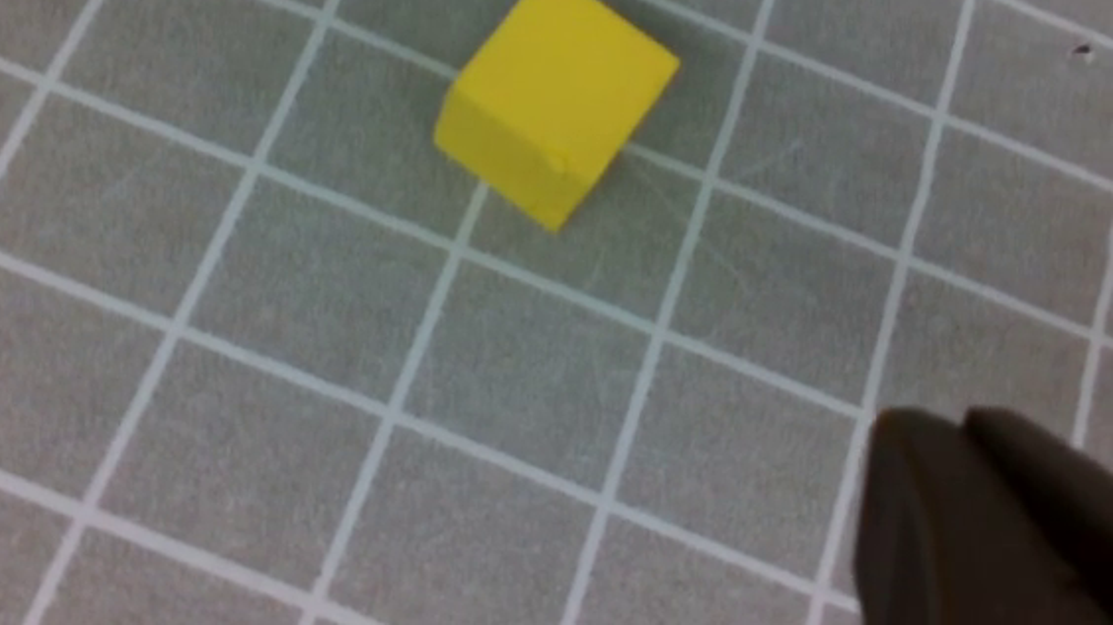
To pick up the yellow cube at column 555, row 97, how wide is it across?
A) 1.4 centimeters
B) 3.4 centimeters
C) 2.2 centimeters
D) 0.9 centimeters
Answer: B
